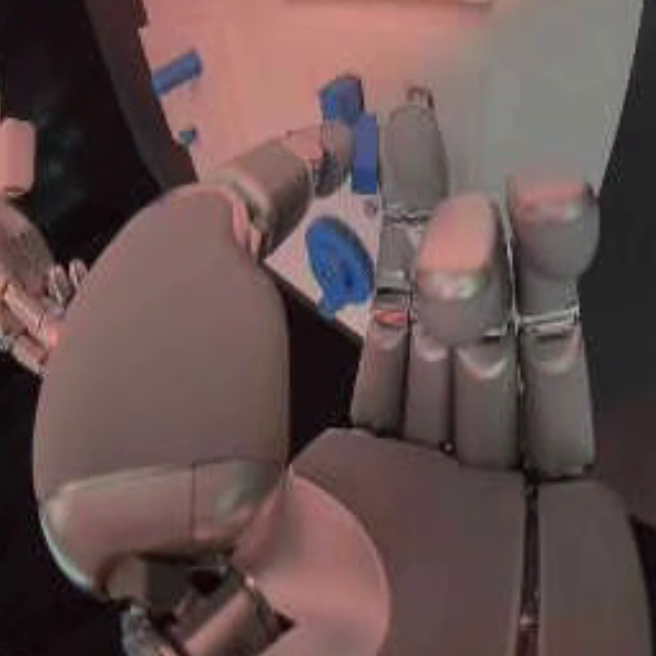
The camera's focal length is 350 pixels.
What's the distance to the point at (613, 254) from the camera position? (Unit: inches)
Depth: 4.6 in.

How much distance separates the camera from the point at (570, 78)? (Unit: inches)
About 3.5 in.

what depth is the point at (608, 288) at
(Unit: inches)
Somewhere near 5.1 in.

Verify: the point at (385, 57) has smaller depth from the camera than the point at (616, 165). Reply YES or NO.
NO

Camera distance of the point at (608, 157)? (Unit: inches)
The depth is 3.8 in.

